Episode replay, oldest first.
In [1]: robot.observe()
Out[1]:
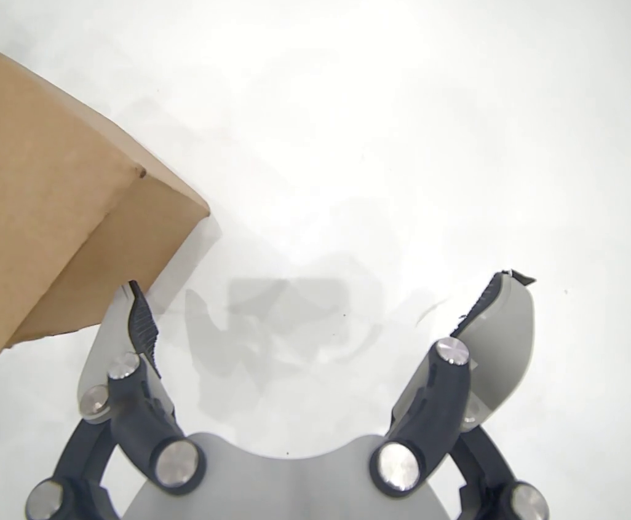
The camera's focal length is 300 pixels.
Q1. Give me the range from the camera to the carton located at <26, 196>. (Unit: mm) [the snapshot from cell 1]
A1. 85

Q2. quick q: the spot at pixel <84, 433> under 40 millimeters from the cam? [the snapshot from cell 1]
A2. No.

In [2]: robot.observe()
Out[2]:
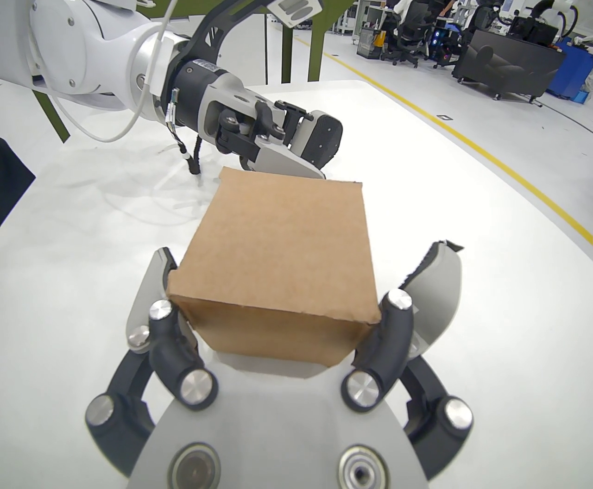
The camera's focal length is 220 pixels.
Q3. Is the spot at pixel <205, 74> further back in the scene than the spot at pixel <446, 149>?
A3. No.

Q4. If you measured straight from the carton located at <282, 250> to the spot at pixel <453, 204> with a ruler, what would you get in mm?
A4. 233

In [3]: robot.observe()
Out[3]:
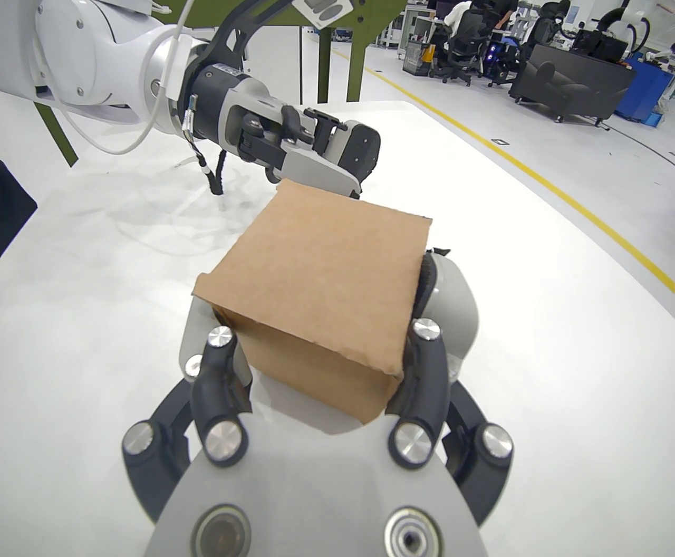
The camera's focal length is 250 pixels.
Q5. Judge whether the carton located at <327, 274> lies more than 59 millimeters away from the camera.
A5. Yes.

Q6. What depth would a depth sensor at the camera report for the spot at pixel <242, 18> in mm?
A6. 172

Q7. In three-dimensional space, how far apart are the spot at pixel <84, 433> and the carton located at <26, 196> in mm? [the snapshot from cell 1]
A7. 75

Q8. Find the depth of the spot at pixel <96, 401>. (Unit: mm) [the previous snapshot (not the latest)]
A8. 62

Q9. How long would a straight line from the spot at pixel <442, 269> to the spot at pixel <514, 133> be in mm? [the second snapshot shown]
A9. 2911

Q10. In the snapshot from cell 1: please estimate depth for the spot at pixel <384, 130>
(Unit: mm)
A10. 177

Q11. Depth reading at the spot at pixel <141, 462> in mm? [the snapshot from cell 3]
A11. 62

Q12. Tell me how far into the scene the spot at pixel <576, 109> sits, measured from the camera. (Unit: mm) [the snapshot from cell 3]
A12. 2431

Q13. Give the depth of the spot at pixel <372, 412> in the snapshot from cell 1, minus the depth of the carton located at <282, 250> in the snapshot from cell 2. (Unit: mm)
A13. 76

